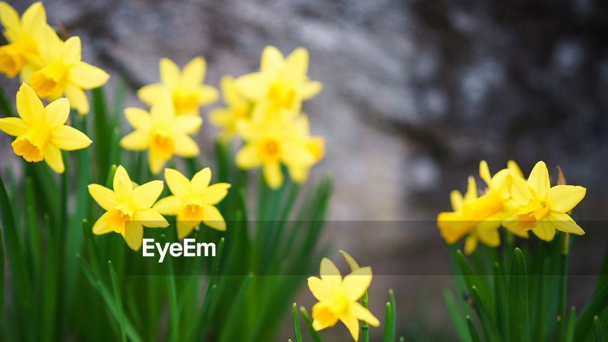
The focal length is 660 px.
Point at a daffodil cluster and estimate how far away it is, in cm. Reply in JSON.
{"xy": [510, 207], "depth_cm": 46.3}
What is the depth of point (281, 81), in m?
0.560
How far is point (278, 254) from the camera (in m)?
0.607
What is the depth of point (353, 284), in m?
0.406
